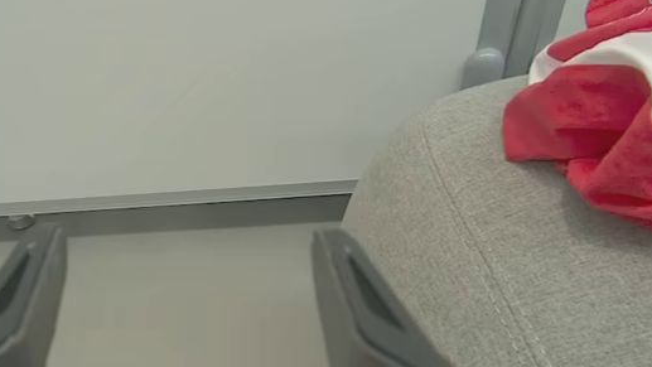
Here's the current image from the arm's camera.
Prompt: Which of the two, the spot at pixel (553, 236) or the spot at pixel (182, 349), is further from the camera?
Response: The spot at pixel (182, 349) is deeper.

Prompt: What's the range from the camera to the spot at pixel (328, 111)? Answer in centimetres.
Response: 70.2 cm.

Prompt: Estimate the camera's range to the spot at pixel (230, 10). Answer in centimetres.
Response: That's 61.2 cm.

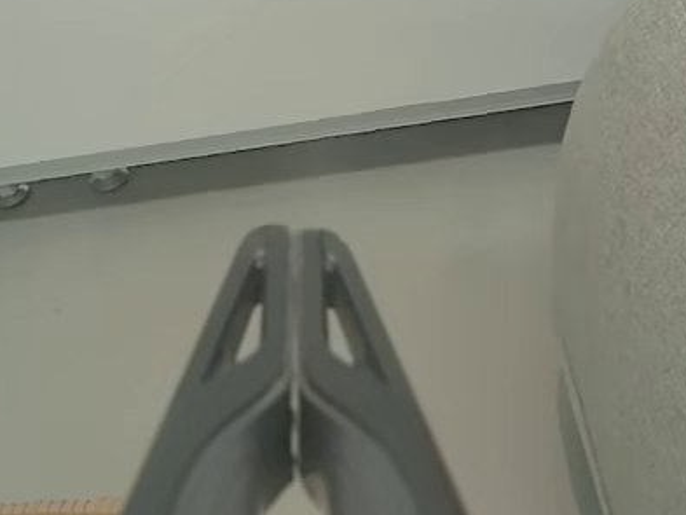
Prompt: Which of the two, the spot at pixel (144, 159) or the spot at pixel (665, 437), is further from the camera?
Response: The spot at pixel (144, 159) is deeper.

Prompt: What's the range from the camera to the spot at pixel (329, 60)? Answer in centimetres.
Response: 68.8 cm.

Prompt: Estimate the camera's range to the spot at pixel (536, 199). Answer in centimetres.
Response: That's 73.4 cm.

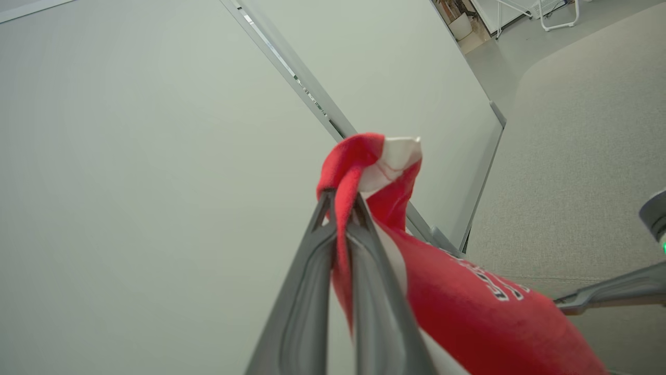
Prompt: Which of the two, the spot at pixel (531, 18) or the spot at pixel (268, 55), is further from the camera?
Response: The spot at pixel (531, 18) is deeper.

Prompt: What's the range from the camera to the spot at pixel (179, 179)? Answer in centimetres.
Response: 45.7 cm.

Prompt: Estimate the camera's range to the spot at pixel (568, 212). Answer in centimetres.
Response: That's 44.0 cm.

